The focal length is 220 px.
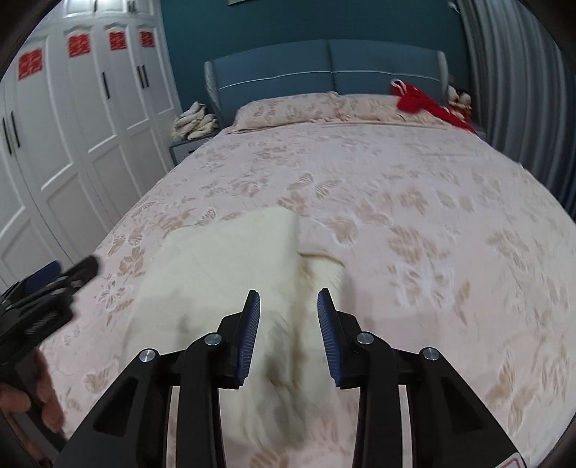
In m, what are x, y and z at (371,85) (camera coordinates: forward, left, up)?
(1.244, -0.594, 1.140)

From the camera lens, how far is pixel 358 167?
0.630m

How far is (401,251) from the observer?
35.8 cm

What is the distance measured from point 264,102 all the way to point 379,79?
34.09 inches

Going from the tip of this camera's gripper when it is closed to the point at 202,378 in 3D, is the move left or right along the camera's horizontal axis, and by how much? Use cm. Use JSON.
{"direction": "left", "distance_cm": 2.7}

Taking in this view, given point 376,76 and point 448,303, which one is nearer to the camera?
point 448,303

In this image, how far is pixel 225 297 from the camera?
206 millimetres

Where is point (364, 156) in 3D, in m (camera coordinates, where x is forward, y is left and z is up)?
(0.695, -0.258, 0.294)

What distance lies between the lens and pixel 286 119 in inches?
46.87

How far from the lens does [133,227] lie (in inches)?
22.17

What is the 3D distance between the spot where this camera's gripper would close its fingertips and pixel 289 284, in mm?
81

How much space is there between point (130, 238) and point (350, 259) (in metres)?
0.581

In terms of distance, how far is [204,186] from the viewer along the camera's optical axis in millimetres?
691

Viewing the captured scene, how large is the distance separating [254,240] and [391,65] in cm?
177.2

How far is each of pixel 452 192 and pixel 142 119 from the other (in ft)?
6.285

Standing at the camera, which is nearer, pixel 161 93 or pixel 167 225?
pixel 167 225

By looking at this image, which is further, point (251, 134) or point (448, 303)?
point (251, 134)

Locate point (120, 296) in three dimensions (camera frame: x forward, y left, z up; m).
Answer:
(0.362, 0.357, -0.114)

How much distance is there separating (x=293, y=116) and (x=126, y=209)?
48.83 inches

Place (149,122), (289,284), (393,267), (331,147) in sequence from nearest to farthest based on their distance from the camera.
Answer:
(289,284), (393,267), (331,147), (149,122)

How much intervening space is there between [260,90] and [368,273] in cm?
158.9

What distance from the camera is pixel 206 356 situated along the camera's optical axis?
0.064 meters

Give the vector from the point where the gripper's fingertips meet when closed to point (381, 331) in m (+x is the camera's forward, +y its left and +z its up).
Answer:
(0.131, -0.120, -0.081)

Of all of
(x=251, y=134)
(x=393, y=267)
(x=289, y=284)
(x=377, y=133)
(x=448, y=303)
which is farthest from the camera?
(x=251, y=134)

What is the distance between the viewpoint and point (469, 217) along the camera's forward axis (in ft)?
1.296

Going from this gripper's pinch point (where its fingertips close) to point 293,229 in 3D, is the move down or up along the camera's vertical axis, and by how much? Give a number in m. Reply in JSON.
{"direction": "up", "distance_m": 0.051}

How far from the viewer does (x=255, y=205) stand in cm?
54.4
